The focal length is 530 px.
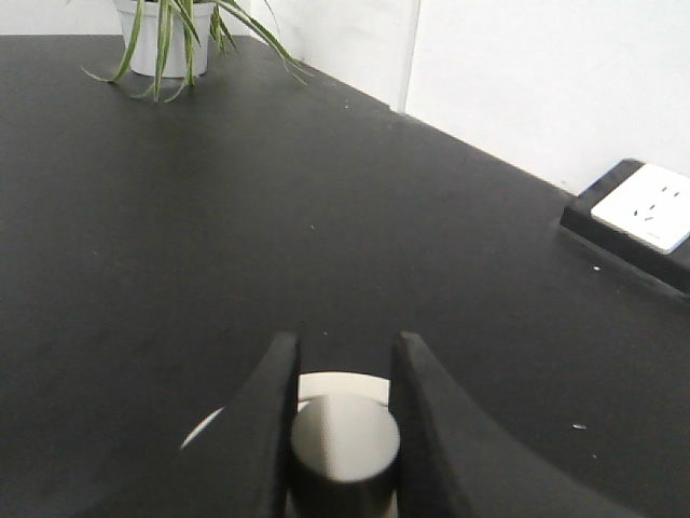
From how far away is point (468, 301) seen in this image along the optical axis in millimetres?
445

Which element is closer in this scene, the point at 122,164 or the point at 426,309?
the point at 426,309

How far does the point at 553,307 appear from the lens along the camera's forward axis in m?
0.450

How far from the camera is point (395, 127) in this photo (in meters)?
0.847

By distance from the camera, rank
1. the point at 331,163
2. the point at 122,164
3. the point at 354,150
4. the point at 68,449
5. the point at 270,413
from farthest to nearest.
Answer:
1. the point at 354,150
2. the point at 331,163
3. the point at 122,164
4. the point at 68,449
5. the point at 270,413

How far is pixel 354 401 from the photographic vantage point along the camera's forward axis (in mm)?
106

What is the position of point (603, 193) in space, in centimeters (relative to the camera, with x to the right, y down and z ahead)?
(27.2, -5.0, 56.9)

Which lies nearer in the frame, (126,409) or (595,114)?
(126,409)

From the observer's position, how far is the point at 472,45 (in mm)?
773

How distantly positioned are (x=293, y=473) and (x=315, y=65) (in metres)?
1.187

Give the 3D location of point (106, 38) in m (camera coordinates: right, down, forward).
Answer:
(-0.572, -0.481, 1.269)

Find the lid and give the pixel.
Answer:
(336, 384)

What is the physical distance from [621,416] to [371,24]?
82.5 cm

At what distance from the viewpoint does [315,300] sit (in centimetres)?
42.4

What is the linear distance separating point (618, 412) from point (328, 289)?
0.224 meters

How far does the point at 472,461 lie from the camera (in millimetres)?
74

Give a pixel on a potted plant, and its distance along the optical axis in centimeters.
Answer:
(162,32), 83.7 centimeters

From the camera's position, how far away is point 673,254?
498mm

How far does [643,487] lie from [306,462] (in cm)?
28.9
